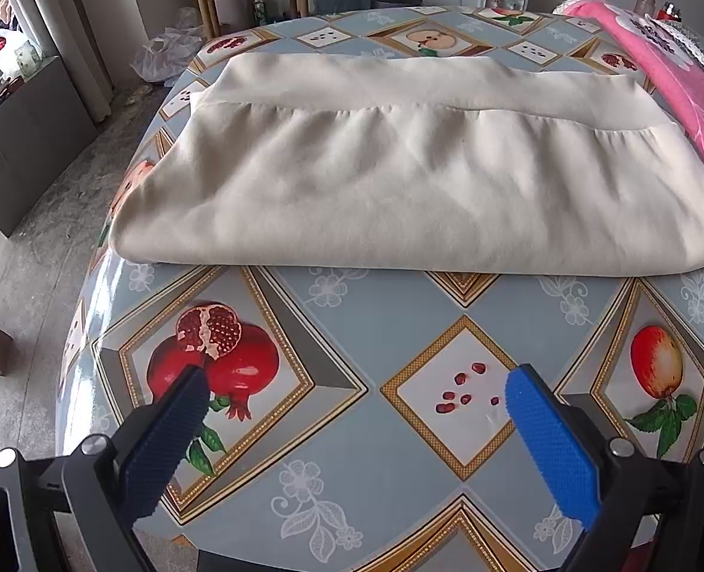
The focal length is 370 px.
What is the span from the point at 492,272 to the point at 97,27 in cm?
180.4

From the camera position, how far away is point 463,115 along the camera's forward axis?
24.7cm

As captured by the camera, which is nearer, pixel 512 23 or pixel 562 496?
pixel 562 496

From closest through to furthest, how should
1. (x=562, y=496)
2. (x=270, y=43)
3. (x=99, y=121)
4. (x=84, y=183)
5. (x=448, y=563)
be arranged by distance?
1. (x=562, y=496)
2. (x=448, y=563)
3. (x=270, y=43)
4. (x=84, y=183)
5. (x=99, y=121)

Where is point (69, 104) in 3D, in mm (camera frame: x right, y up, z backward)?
(-1033, 643, -905)

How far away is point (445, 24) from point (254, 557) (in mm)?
635

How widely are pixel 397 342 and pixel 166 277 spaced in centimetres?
16.1

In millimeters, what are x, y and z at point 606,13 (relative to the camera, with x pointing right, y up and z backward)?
(530, 553, -453)

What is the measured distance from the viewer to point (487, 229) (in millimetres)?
197

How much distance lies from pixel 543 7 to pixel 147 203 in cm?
220.7

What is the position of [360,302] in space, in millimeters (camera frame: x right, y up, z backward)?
(5, -10, -217)

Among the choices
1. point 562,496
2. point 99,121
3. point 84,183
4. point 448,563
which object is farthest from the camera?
point 99,121

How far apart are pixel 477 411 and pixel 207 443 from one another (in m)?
0.147

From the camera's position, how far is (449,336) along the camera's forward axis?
0.204 metres

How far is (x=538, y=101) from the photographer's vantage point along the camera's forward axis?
9.90 inches

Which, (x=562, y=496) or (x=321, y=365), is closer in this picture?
(x=562, y=496)

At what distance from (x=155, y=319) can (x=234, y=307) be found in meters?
0.056

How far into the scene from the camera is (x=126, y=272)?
9.19 inches

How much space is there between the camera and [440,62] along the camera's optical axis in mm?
273

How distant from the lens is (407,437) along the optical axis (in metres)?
0.176

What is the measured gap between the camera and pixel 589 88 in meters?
0.265

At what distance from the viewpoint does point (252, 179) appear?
9.23 inches

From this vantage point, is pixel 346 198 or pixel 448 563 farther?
pixel 346 198
